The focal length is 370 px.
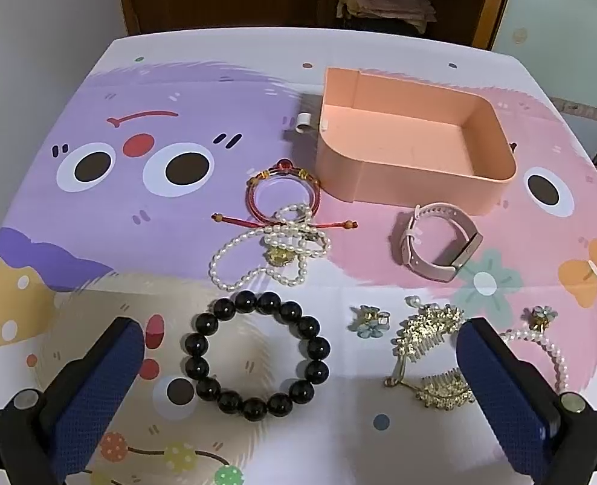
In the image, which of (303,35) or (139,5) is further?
(139,5)

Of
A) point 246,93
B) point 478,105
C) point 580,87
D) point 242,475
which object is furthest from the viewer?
point 580,87

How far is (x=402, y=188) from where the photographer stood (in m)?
0.286

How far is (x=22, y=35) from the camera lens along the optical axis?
71.0 cm

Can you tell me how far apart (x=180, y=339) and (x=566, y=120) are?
141.9 centimetres

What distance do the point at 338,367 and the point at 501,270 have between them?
0.158 metres

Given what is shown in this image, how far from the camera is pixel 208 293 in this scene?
0.841ft

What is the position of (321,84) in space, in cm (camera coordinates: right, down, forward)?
(2.6, -18.0, 39.9)

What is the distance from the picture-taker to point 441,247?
0.936 ft

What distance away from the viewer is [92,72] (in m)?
0.414

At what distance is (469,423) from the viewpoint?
0.686 ft

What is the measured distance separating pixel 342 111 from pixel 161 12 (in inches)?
56.46

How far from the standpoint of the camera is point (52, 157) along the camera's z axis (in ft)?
1.063

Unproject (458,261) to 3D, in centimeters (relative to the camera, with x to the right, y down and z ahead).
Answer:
(11.6, 1.5, 25.2)

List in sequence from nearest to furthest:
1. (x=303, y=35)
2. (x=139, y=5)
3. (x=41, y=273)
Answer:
(x=41, y=273)
(x=303, y=35)
(x=139, y=5)

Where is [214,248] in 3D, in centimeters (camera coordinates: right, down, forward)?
(-6.3, 0.5, 27.6)

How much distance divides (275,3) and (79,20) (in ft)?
2.632

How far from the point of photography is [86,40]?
104.9 cm

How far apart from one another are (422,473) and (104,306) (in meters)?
0.245

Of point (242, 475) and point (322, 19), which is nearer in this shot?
point (242, 475)

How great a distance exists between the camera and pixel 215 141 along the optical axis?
34.1 centimetres

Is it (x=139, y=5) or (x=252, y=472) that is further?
(x=139, y=5)

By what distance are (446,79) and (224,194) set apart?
0.334 m
